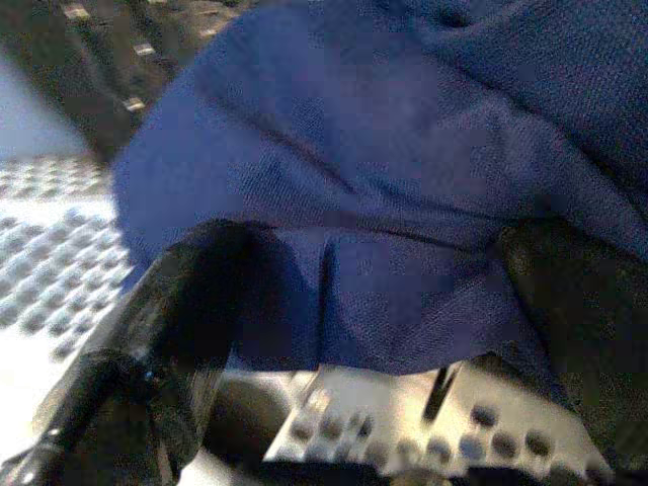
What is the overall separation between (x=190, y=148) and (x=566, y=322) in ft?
0.31

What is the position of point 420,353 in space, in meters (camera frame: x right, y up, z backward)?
(0.020, -0.024, -0.084)

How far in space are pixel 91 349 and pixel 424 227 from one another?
6.4 cm

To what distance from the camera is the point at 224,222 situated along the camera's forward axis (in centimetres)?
9.4

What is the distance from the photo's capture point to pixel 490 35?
0.07 meters

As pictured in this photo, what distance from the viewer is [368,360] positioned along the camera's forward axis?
3.37 inches

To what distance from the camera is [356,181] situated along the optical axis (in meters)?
0.09

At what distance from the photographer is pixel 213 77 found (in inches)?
4.24

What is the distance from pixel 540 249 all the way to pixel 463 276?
0.02 m

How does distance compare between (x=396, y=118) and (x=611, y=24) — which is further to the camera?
(x=396, y=118)

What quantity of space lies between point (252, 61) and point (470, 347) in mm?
85

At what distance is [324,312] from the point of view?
0.293ft

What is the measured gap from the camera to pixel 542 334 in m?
0.08

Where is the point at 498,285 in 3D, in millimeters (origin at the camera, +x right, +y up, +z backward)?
(37, -10, -86)

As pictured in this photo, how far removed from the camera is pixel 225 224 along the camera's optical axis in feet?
0.30

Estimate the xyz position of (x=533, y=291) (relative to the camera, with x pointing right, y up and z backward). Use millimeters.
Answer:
(41, -11, -81)

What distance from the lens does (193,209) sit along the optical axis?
0.338ft

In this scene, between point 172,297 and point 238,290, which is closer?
point 172,297

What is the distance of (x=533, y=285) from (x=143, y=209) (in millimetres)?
98

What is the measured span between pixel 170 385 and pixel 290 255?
0.04 metres
